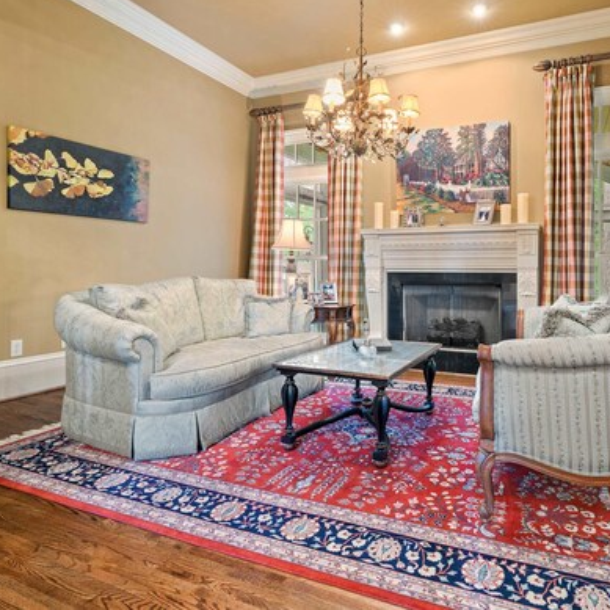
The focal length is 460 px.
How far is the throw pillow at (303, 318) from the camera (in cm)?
398.6
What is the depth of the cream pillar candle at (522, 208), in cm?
459.4
